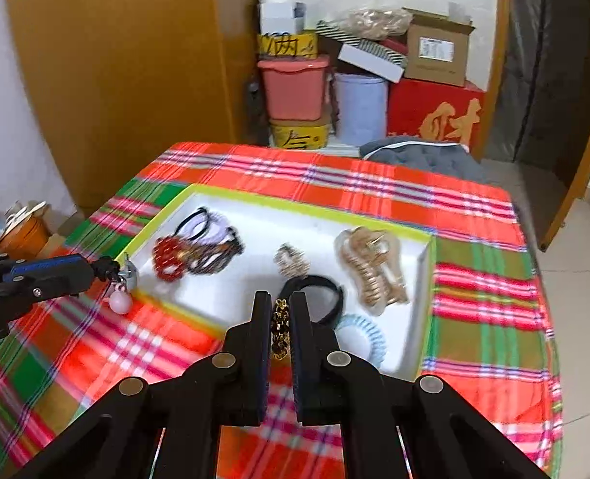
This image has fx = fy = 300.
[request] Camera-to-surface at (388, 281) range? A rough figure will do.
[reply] Approximately 23 cm.
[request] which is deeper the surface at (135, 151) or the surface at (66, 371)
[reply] The surface at (135, 151) is farther.
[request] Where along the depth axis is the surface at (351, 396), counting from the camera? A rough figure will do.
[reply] Somewhere near 7 cm.
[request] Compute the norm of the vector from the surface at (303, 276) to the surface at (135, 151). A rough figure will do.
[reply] Estimated: 81 cm.
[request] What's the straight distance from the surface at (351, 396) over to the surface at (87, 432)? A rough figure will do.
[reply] approx 7 cm
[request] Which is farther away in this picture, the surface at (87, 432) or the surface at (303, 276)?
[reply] The surface at (303, 276) is the farther one.
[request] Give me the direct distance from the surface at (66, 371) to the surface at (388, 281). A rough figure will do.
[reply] Best guess: 30 cm.
